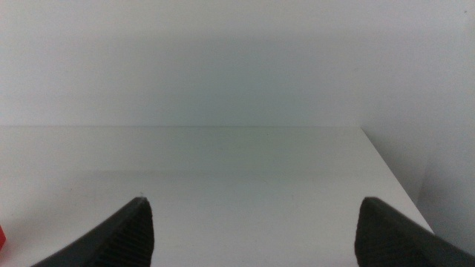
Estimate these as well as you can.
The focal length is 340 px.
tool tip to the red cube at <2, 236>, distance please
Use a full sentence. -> The distance from the fingertips to the red cube at <2, 236> is 37.7 cm.
